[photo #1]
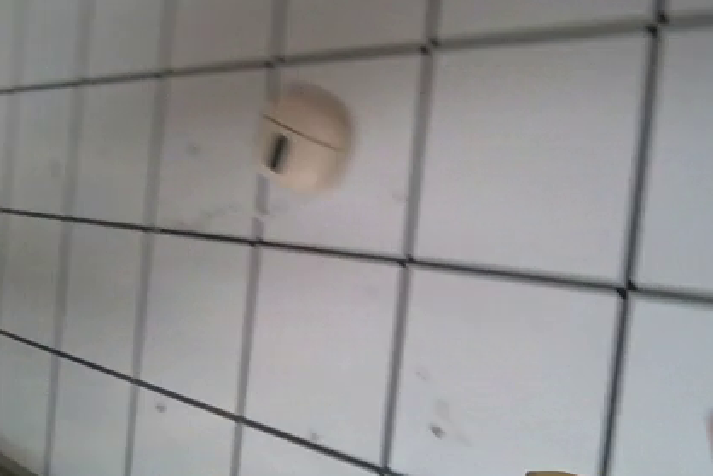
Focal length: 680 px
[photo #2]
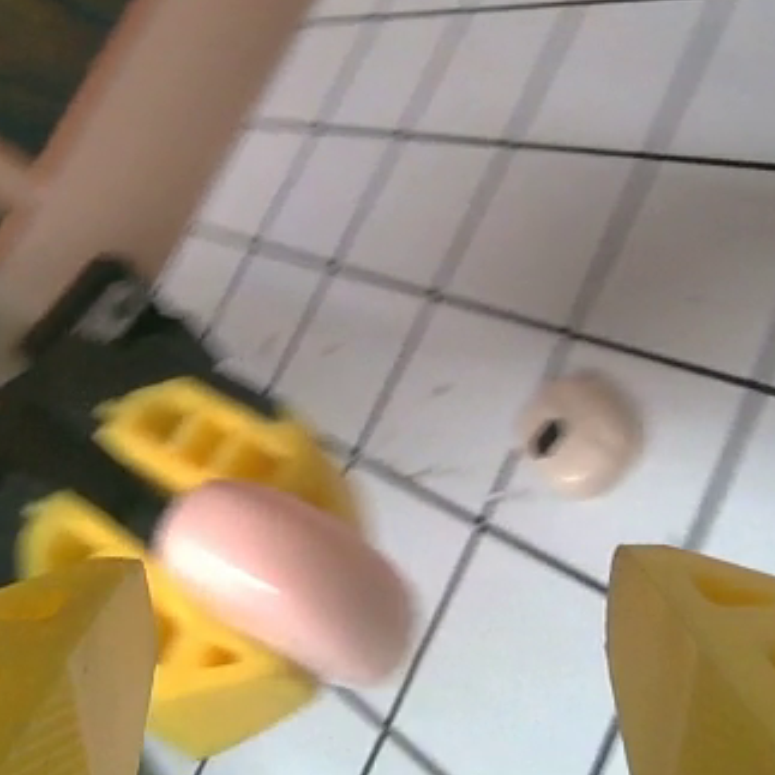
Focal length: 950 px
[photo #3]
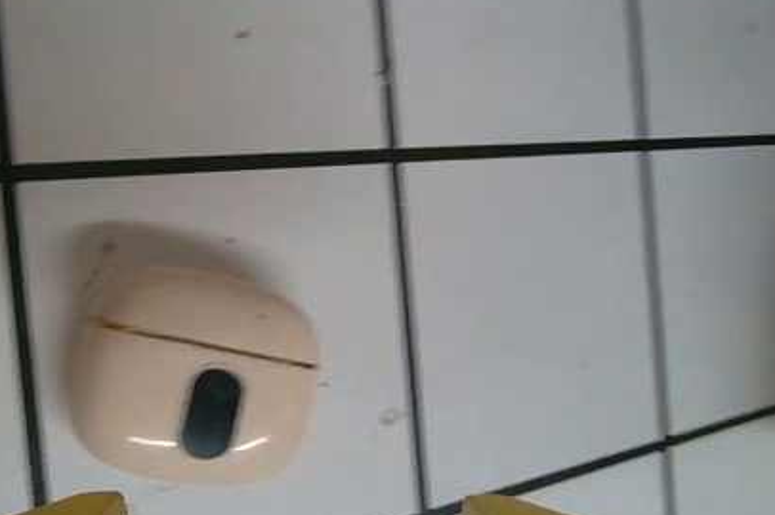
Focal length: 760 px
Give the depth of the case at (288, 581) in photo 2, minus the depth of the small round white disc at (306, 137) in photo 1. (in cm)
-17.5cm.
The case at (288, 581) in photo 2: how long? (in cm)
4.7cm.
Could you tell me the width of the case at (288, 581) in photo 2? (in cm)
2.4cm.
